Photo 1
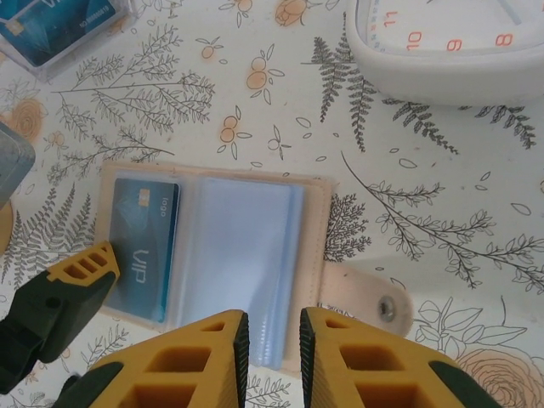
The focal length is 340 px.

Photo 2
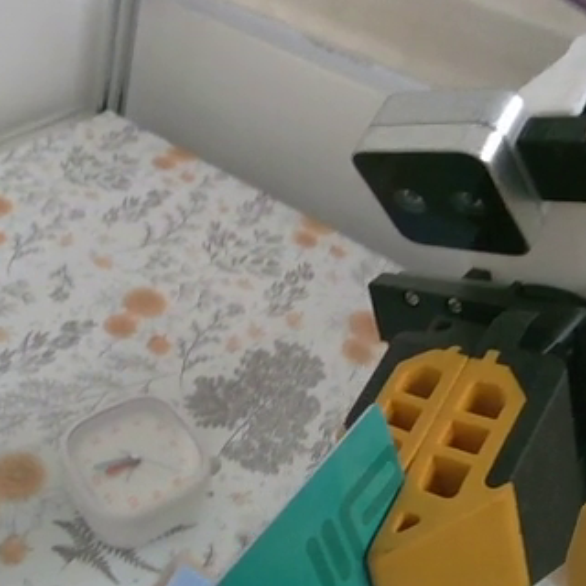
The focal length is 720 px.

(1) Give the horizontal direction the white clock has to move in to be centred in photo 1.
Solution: left
